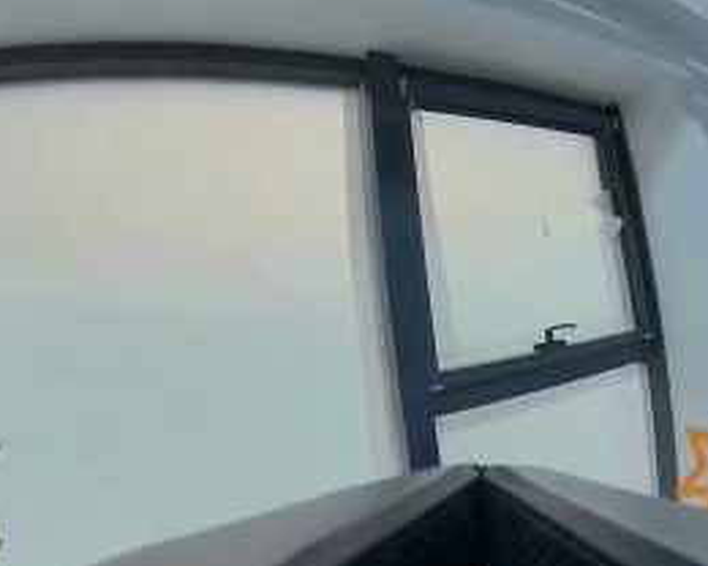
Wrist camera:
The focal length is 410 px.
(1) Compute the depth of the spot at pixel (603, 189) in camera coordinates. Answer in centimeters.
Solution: 117.9
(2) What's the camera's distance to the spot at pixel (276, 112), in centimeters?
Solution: 98.8
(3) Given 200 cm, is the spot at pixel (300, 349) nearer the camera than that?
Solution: Yep
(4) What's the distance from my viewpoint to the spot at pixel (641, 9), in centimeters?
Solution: 92.9
